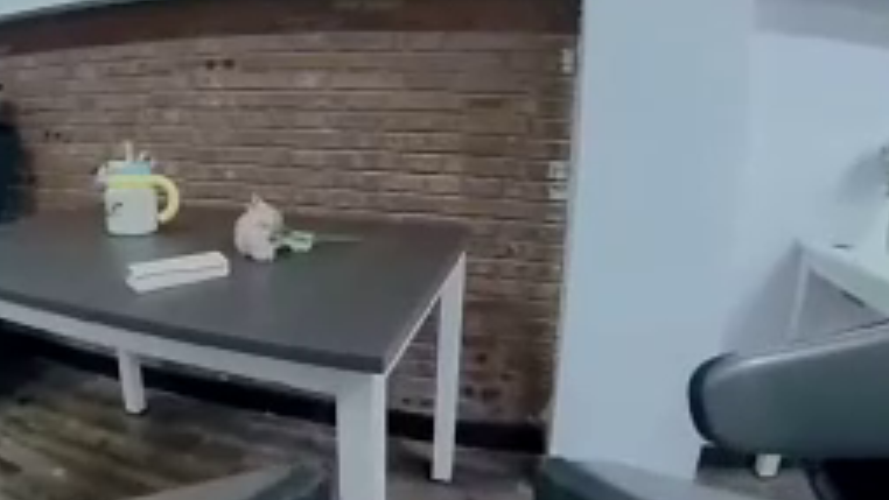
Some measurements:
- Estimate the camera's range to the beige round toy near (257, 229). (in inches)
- 38.0 inches
